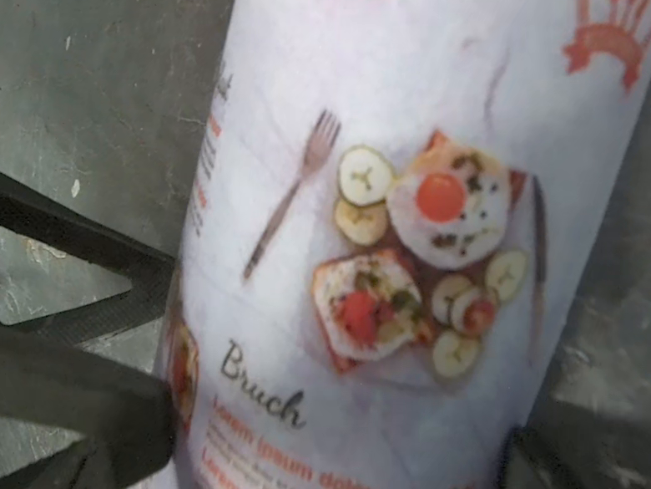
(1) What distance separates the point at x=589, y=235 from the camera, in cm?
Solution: Around 9.1 centimetres
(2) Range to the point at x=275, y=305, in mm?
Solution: Around 87 millimetres
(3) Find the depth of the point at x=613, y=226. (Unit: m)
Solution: Around 0.093 metres
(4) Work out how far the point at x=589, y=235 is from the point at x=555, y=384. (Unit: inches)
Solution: Around 1.0 inches
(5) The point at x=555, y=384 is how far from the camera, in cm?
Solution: Around 10.2 centimetres
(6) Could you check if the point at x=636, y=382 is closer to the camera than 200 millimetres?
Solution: Yes
